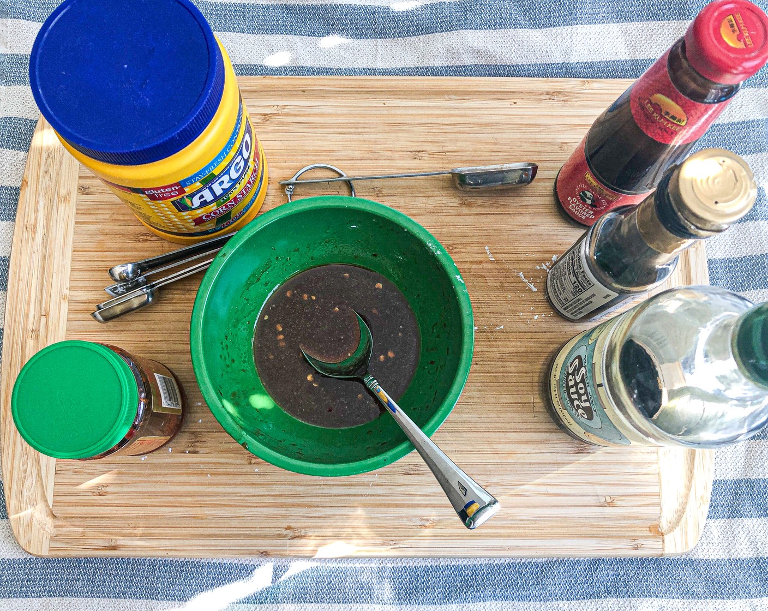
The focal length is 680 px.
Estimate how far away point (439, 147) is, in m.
0.443
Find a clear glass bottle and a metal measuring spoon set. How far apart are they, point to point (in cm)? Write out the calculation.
Clear glass bottle: at (651, 234), depth ~ 33.2 cm
Metal measuring spoon set: at (201, 253), depth ~ 41.5 cm
Gap in the image plane ~ 24.1 cm
Depth gap = 41.5 - 33.2 = 8.3 cm
Total distance = sqrt(gap in the image plane**2 + depth gap**2) = sqrt(24.1**2 + 8.3**2) = 25.5 cm
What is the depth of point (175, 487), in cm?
40.6
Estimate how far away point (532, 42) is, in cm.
55.6
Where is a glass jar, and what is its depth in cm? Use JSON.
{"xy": [95, 402], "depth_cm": 34.5}
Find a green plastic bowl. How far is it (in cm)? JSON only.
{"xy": [293, 256], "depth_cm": 41.5}
